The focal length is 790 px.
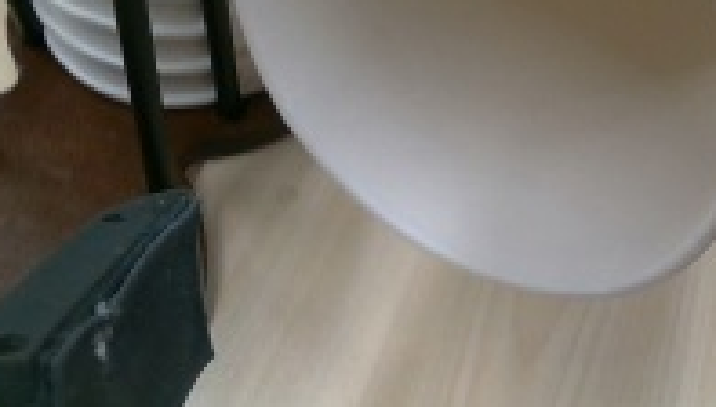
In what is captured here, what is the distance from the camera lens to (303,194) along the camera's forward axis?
0.761 feet

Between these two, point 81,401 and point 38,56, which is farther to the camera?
point 38,56

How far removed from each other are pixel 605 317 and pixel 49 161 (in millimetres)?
158

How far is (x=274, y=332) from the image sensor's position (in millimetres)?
207

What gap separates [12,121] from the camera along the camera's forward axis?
0.224 m

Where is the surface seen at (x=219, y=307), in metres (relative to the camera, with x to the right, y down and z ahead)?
(-0.035, 0.027, 0.209)

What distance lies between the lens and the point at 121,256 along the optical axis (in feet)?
0.270

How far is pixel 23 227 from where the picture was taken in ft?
0.670

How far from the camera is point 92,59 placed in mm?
220

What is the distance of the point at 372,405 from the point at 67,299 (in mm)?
134

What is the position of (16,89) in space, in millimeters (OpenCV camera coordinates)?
(-96, -33, 230)

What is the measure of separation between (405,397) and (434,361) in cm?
1.3

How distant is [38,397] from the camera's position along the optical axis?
0.065 meters

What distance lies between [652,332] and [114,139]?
0.159 m

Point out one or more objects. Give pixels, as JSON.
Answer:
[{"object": "cup", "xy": [510, 19]}]

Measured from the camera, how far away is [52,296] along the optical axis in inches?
2.94

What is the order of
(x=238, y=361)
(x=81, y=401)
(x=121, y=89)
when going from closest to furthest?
1. (x=81, y=401)
2. (x=238, y=361)
3. (x=121, y=89)

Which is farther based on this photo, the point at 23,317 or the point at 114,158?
the point at 114,158
